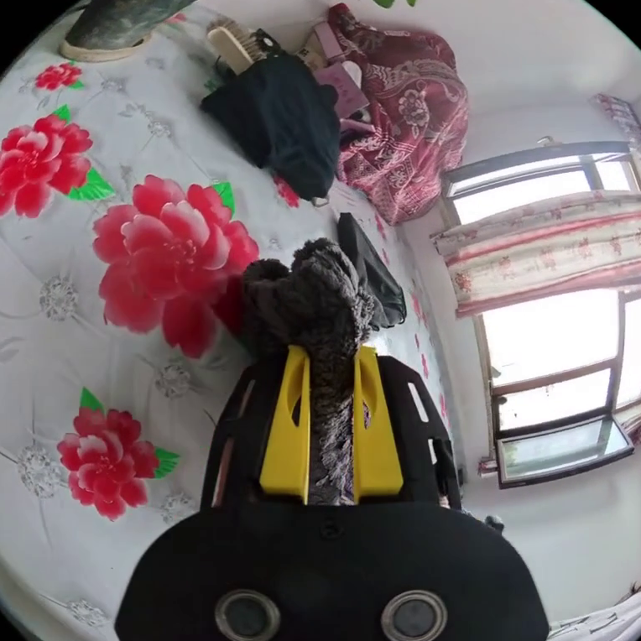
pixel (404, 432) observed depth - 0.2 ft
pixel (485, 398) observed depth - 5.2 ft
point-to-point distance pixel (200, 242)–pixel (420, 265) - 5.5 ft
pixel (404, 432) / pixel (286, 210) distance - 1.4 ft
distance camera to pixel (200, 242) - 0.8 ft
